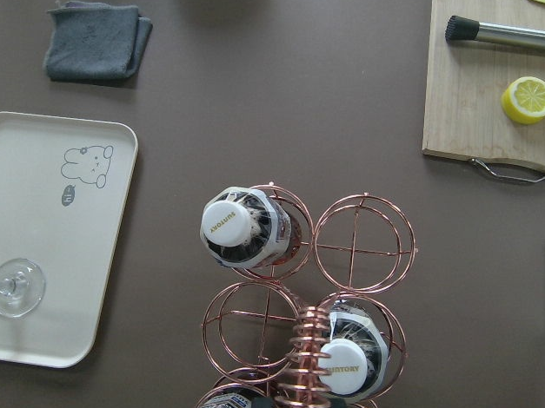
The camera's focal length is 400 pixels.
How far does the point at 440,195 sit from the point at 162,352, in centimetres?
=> 39.2
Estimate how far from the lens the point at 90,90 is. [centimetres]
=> 56.3
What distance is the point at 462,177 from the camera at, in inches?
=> 20.8
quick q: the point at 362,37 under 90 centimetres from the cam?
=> yes
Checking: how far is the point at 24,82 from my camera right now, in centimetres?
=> 56.6
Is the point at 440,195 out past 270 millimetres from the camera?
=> yes
